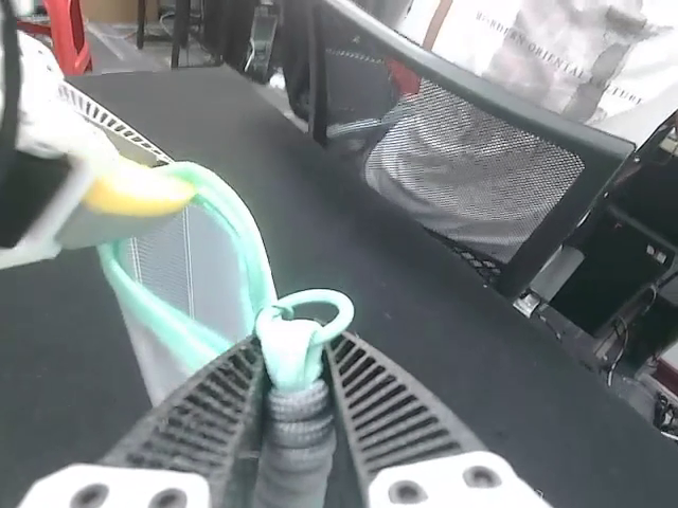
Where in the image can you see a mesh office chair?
[477, 159]

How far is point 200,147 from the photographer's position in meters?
0.564

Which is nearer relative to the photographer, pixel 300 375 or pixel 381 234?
pixel 300 375

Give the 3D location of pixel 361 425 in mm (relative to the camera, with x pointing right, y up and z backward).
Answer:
(5, -34, -90)

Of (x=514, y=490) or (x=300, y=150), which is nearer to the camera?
(x=514, y=490)

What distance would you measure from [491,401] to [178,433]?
386mm

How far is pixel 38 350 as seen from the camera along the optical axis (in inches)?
13.31

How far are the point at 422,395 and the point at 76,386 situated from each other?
1.014ft

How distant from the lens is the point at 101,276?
0.396 m

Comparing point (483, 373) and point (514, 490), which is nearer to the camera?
point (514, 490)

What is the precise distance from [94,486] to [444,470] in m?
0.053

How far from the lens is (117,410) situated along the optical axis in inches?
12.78

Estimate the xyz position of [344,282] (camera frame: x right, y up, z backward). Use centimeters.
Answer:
(1.2, -3.5, -47.3)

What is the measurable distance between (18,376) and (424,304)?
1.126 feet

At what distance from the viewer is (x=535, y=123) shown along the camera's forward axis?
0.524 metres

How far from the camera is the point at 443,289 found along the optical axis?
506 mm

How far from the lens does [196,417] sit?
8.9cm

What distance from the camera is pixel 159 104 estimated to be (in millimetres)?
604
